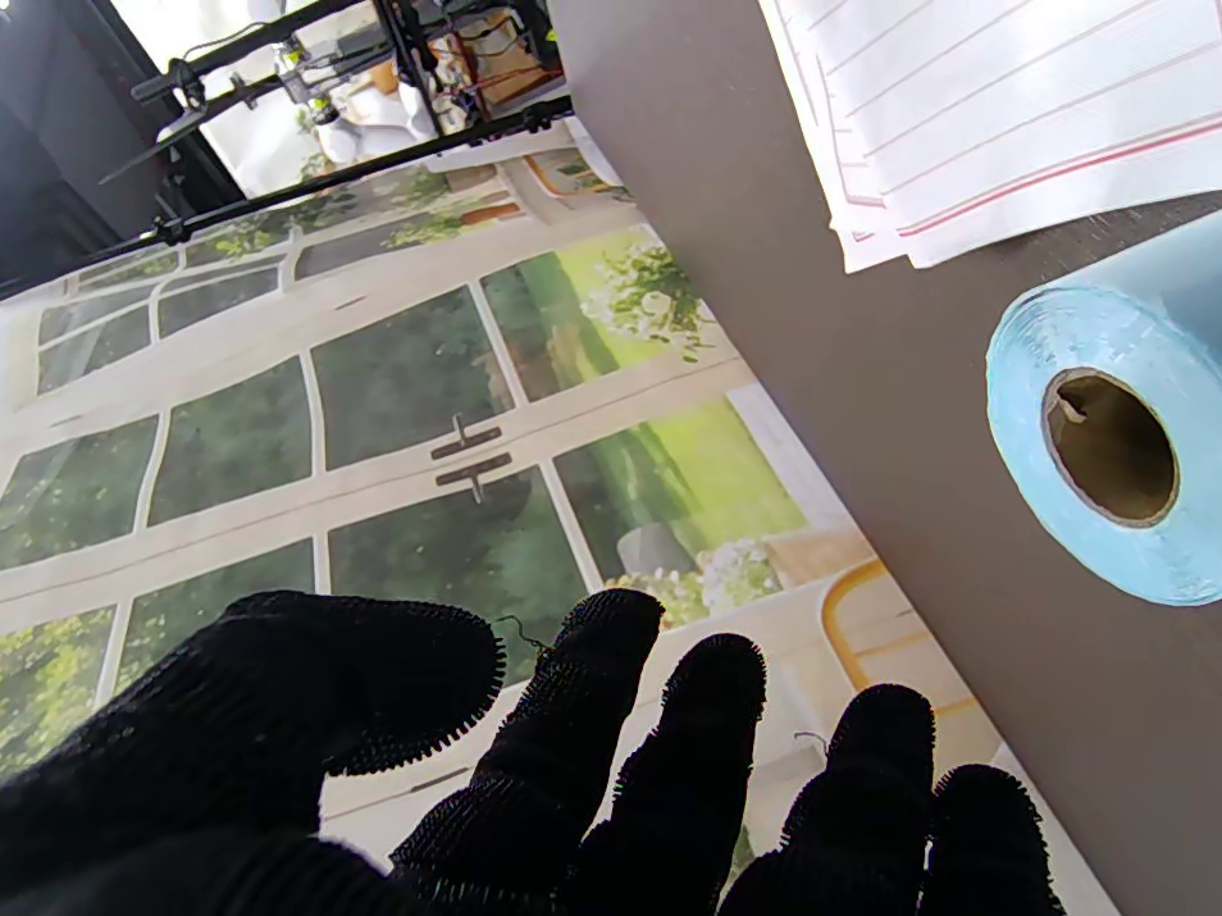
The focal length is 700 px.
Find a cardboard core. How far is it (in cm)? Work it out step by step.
Position in the image: (1111, 446)
Endpoints: (1053, 385), (1170, 509)
Apparent size = sqrt((1170 - 1053)^2 + (509 - 385)^2) = 170 px
True size: about 4.2 cm
Depth = focal length * true size / apparent size = 700 * 4.2 / 170 = 17.3 cm
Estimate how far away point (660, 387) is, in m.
0.671
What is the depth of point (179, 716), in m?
0.057
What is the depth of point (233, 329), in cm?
86.3
